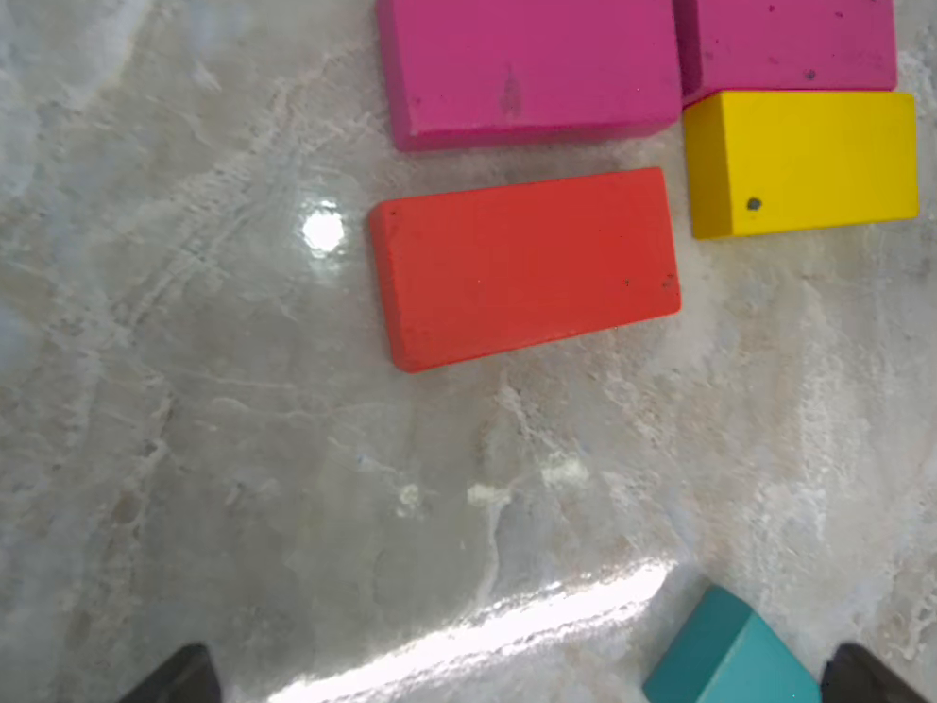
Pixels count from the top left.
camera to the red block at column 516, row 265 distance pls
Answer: Approximately 0.122 m
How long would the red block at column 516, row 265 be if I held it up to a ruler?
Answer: Approximately 0.061 m
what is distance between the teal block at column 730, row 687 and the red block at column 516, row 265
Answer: Approximately 0.099 m
